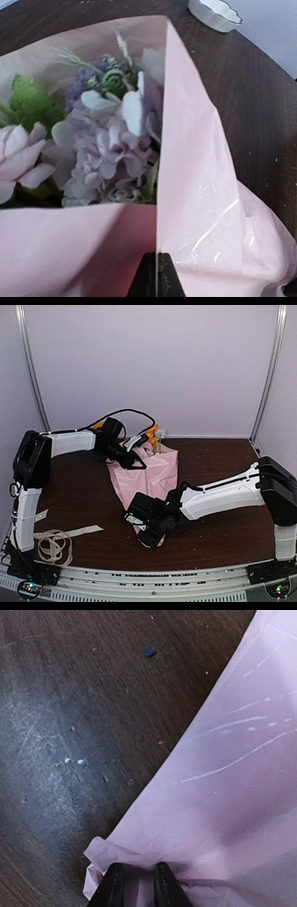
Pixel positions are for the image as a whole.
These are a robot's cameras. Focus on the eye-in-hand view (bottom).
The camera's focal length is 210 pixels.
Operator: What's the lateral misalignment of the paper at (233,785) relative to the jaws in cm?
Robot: 4.1 cm to the right.
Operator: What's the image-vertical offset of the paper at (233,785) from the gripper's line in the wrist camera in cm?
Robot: 4.2 cm up.
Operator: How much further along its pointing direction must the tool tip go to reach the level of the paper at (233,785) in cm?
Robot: 1.2 cm.
